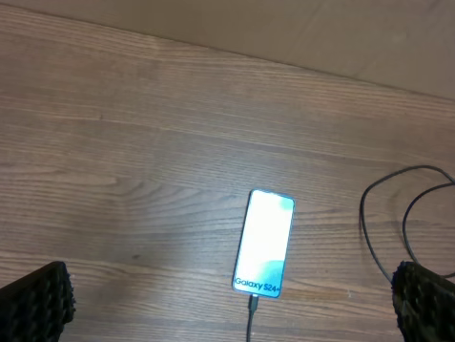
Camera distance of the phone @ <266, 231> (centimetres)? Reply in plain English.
Measured from the camera, the phone @ <266, 231> is 49.1 cm away.

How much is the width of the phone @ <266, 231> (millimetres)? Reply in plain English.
From the image, the width of the phone @ <266, 231> is estimated at 74 mm.

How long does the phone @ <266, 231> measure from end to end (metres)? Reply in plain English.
Lengthwise, the phone @ <266, 231> comes in at around 0.157 m.

